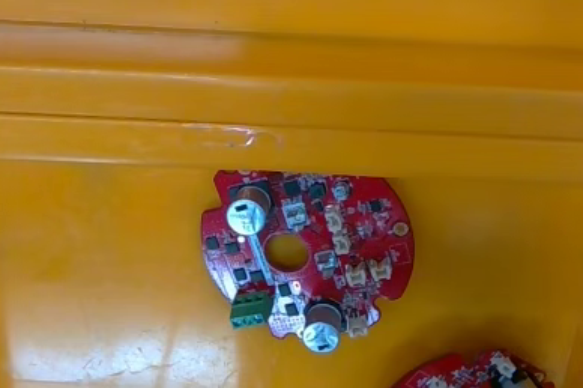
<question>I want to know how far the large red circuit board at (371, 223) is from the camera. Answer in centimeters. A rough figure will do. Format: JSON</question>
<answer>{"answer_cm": 25}</answer>
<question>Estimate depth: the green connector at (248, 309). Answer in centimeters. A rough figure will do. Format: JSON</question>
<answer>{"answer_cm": 26}</answer>
